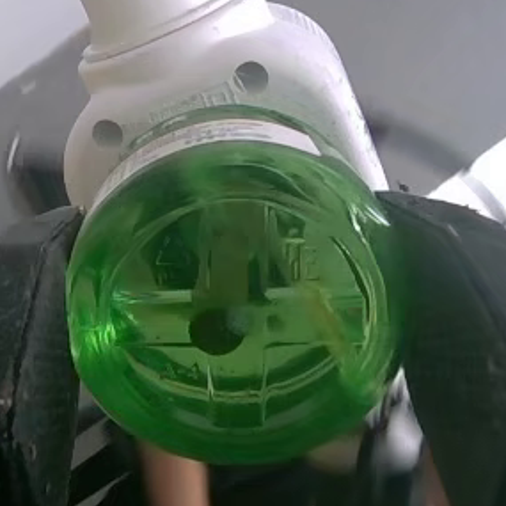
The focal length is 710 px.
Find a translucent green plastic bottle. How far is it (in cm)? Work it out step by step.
Pixel: (235, 272)
Endpoints: (227, 111), (239, 462)
Apparent size = √((239 - 227)² + (462 - 111)²) = 351 px
Real size ≈ 4.5 cm
Distance = focal length × real size / apparent size = 710 × 4.5 / 351 = 9.1 cm
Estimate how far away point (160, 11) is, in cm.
10.7
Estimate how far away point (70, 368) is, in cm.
8.5
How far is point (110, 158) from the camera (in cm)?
11.1
